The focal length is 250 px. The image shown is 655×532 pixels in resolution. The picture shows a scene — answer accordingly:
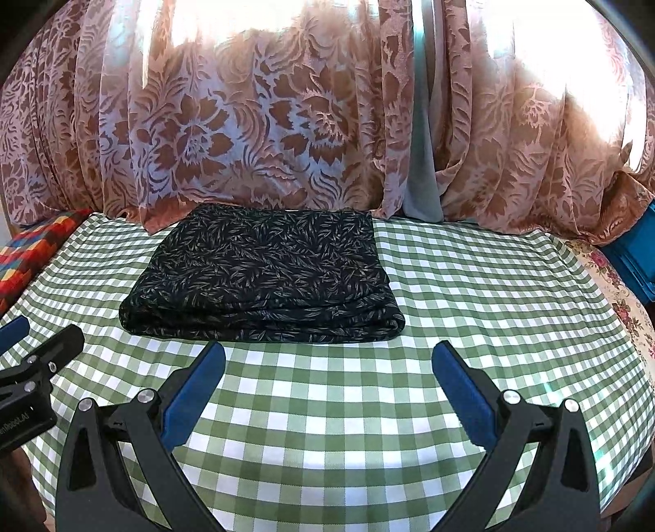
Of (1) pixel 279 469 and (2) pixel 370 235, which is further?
(2) pixel 370 235

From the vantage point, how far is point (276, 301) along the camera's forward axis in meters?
0.203

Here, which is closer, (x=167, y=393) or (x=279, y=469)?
(x=167, y=393)

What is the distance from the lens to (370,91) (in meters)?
0.290

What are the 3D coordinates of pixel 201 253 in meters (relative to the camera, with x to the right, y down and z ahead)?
(-0.147, -0.025, 0.268)

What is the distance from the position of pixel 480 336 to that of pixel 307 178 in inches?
14.90

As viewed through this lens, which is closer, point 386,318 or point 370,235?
point 386,318

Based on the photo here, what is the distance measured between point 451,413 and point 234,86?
514mm

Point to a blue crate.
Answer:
[639,254]

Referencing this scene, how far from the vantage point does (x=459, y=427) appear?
15.7 centimetres

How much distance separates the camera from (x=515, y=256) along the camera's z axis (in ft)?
1.207

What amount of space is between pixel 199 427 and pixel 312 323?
132mm

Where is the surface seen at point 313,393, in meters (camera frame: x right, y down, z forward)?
(-0.011, 0.093, 0.182)

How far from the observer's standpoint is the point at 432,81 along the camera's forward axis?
266 mm

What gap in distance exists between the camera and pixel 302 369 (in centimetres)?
19.9

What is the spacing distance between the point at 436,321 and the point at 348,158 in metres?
0.313

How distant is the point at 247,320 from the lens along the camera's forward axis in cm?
20.5

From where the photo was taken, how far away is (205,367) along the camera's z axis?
0.089m

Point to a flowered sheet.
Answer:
[622, 299]
